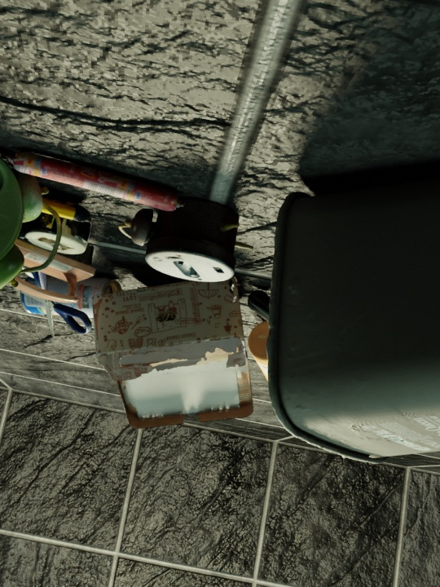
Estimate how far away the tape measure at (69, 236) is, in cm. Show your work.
Edges: (22, 230), (88, 241)
True size ≈ 6.8 cm
Apparent size = √((88 − 22)² + (241 − 230)²) = 67 px
Focal length ≈ 750 px
Depth = focal length × true size ÷ apparent size = 750 × 6.8 ÷ 67 = 76.1 cm
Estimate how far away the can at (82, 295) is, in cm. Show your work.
Edges: (20, 283), (119, 291)
True size ≈ 13.2 cm
Apparent size = √((119 − 20)² + (291 − 283)²) = 99 px
Depth = focal length × true size ÷ apparent size = 750 × 13.2 ÷ 99 = 100.0 cm
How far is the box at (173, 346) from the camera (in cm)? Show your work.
Edges: (97, 354), (248, 354)
True size ≈ 19.3 cm
Apparent size = 248 − 97 = 151 px
Depth = focal length × true size ÷ apparent size = 750 × 19.3 ÷ 151 = 95.9 cm
